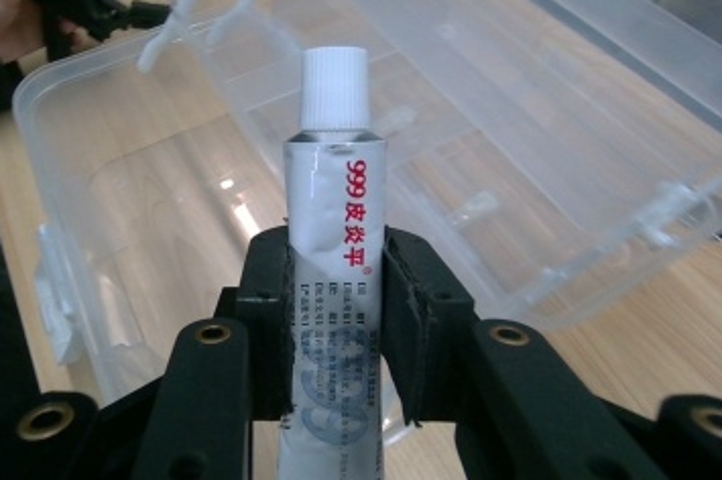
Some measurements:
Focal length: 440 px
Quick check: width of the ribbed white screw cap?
1.4 cm.
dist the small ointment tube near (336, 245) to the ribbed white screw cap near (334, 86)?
3.3 cm.
